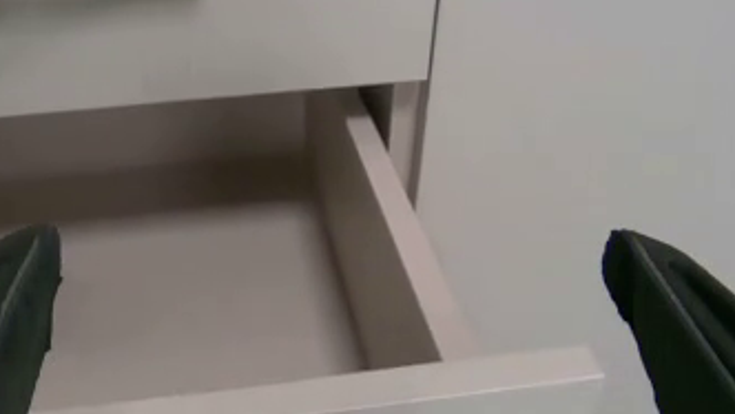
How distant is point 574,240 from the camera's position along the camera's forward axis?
547 mm

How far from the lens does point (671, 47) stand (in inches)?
18.28

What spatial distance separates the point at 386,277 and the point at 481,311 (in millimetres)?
202

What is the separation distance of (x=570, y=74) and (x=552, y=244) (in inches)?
5.47

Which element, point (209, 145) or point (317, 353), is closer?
point (317, 353)

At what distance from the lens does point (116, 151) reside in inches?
23.36

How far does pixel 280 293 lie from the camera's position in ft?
1.652

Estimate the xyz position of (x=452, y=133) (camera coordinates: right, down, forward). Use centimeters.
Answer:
(5.1, -4.5, 46.5)

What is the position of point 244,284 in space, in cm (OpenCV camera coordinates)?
(-8.9, 5.6, 50.8)

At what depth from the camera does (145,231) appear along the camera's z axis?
1.791 ft

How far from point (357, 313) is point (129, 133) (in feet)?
0.849

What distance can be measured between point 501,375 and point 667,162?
31.3cm

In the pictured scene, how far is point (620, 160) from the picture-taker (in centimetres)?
51.1

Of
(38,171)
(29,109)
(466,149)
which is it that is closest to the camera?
(29,109)

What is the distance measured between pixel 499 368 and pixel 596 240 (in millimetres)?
311

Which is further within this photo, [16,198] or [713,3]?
[16,198]

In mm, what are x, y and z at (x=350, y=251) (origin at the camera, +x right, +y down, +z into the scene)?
(-12, 30, 474)

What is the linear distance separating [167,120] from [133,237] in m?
0.108

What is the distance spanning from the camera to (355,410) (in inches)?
9.95

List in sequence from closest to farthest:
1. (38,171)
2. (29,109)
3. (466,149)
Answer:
(29,109) < (466,149) < (38,171)

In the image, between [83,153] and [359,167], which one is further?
[83,153]

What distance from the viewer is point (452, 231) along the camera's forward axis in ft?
1.690

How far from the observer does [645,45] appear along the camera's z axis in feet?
1.504
